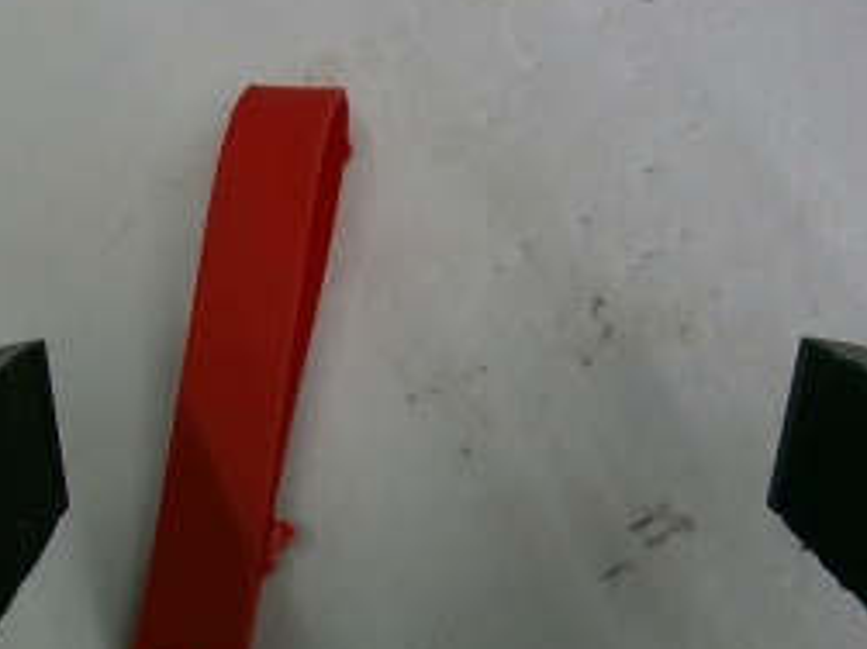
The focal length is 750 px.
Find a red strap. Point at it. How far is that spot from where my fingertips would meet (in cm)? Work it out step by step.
Where the fingertips would meet: pixel (393, 381), depth ≈ 11.2 cm
Red strap: pixel (250, 391), depth ≈ 11.3 cm
Ahead = object depth - fingertip depth = 11.3 - 11.2 = 0.1 cm
Right of the fingertips ≈ -2.1 cm
Down from the fingertips ≈ 0.2 cm
Total distance = sqrt(ahead^2 + right^2 + down^2) = sqrt(0.1^2 + (-2.1)^2 + 0.2^2) = 2.1 cm
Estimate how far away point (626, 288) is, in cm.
12.4
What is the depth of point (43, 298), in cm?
13.2
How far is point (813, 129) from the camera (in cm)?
13.0
